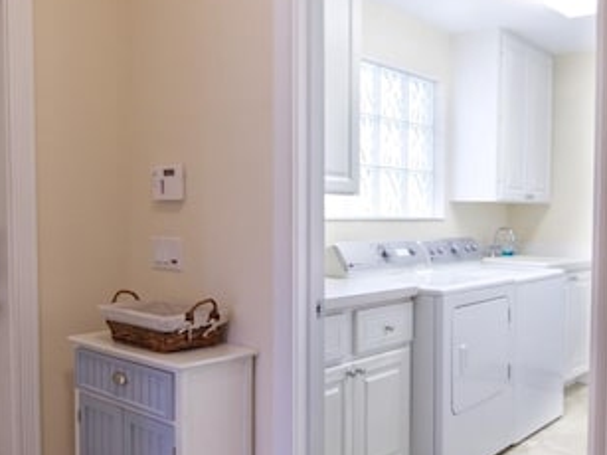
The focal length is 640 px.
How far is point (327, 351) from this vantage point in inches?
91.4

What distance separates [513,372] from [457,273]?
0.60 metres

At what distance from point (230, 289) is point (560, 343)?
2.51 m

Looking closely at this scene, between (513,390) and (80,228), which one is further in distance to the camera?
(513,390)

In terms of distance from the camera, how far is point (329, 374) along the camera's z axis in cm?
234

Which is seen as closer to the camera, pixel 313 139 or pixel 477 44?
pixel 313 139

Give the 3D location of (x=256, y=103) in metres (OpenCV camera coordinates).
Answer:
(-0.16, -0.38, 2.01)

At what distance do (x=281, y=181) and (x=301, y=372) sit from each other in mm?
586

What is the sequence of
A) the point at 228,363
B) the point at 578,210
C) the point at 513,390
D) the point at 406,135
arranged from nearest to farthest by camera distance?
the point at 228,363, the point at 513,390, the point at 406,135, the point at 578,210

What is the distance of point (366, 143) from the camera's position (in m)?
3.72

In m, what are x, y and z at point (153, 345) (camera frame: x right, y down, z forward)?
(-0.47, 0.36, 1.90)

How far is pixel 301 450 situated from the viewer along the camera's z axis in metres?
1.94

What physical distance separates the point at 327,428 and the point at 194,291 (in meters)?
0.72

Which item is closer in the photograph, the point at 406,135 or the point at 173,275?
the point at 173,275

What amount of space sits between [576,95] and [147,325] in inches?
157

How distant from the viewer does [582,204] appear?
15.8ft

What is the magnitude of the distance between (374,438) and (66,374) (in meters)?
1.25

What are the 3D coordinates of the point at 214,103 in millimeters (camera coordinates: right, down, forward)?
(-303, -408, 2125)

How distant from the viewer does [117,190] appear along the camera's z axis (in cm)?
241

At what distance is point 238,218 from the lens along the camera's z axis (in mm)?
2055

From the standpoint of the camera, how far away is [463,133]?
14.1 feet

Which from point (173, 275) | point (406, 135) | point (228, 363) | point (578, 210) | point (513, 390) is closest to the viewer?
point (228, 363)

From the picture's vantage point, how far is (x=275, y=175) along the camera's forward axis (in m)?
1.94
